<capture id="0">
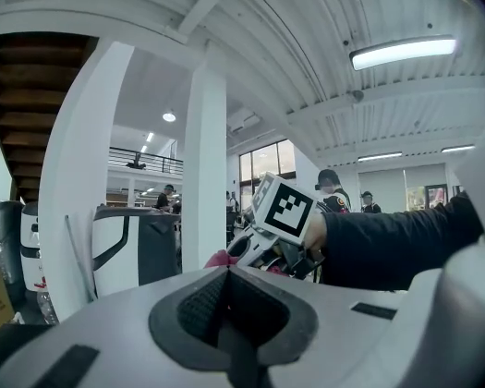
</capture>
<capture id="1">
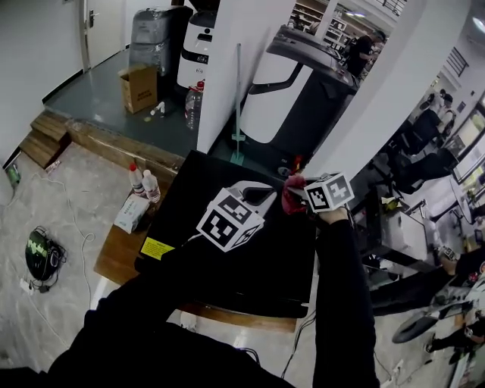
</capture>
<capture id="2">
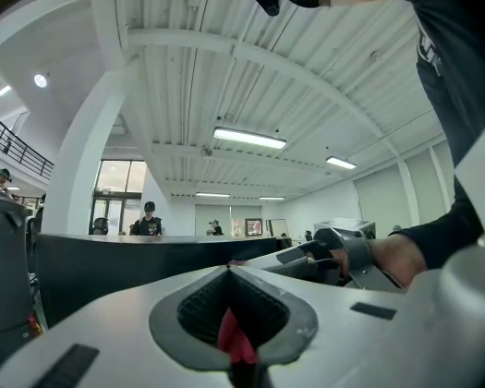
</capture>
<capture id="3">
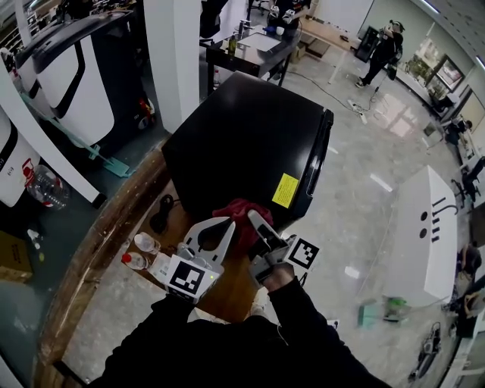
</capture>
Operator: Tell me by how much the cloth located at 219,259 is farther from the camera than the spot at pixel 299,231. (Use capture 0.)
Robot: The cloth located at 219,259 is farther by 30 millimetres.
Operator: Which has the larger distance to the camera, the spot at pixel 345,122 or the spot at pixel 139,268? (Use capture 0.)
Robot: The spot at pixel 345,122 is further away.
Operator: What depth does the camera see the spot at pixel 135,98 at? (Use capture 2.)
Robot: Depth: 1165 millimetres.
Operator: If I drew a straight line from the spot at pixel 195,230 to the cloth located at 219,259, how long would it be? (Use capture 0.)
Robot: approx 652 millimetres
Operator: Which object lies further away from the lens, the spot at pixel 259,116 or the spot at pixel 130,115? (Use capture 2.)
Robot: The spot at pixel 259,116 is more distant.
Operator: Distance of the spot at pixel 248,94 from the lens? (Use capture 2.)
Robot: It's 1662 millimetres away.
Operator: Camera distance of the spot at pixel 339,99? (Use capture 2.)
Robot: 1562 millimetres, roughly.
